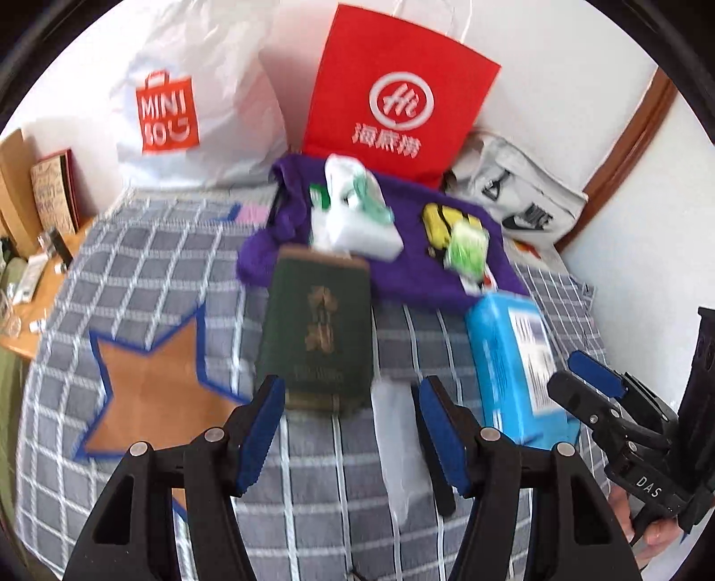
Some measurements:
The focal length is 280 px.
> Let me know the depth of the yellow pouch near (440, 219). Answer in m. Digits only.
0.364
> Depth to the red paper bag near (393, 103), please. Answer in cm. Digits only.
28.2
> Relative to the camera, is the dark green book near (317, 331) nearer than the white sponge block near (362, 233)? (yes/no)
yes
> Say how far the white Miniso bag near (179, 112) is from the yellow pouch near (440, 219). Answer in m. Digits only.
0.362
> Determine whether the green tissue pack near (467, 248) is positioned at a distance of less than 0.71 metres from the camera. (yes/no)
yes
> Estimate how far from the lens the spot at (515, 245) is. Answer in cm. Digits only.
47.2
